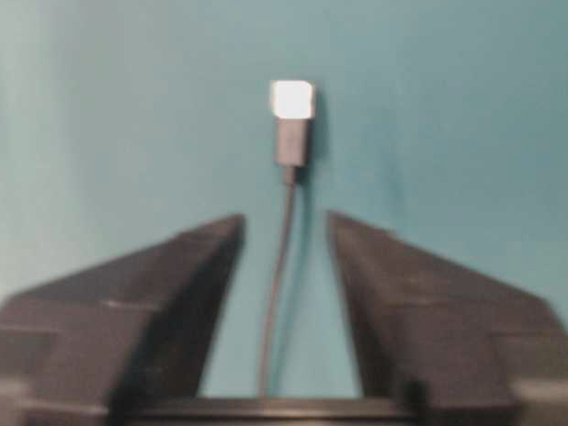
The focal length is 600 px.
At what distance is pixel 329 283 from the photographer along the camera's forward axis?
8.22 inches

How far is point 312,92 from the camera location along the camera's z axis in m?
0.206

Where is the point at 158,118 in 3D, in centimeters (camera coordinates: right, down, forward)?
(-4.5, -3.4, 21.4)

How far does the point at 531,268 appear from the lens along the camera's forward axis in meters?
0.199

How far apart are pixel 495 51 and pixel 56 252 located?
17.0 centimetres

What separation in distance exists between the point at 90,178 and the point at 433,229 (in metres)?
0.124

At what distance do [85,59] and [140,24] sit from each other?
0.078 feet

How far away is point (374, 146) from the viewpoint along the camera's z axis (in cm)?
20.4

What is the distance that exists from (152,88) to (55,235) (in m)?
0.065

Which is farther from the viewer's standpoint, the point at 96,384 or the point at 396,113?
the point at 396,113

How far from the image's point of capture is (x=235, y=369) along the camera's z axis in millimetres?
214

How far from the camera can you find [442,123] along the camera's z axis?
0.658 ft

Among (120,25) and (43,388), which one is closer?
(43,388)

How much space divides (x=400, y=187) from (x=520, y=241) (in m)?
0.043

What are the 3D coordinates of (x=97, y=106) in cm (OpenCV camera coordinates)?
(-6.7, -3.8, 21.7)

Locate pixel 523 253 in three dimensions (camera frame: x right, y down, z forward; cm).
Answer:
(8.0, 1.4, 19.9)

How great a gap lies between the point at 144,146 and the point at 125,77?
26 millimetres

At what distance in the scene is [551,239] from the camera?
0.198m

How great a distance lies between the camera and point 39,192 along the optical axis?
0.221m

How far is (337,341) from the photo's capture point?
0.209m

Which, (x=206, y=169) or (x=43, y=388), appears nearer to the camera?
(x=43, y=388)
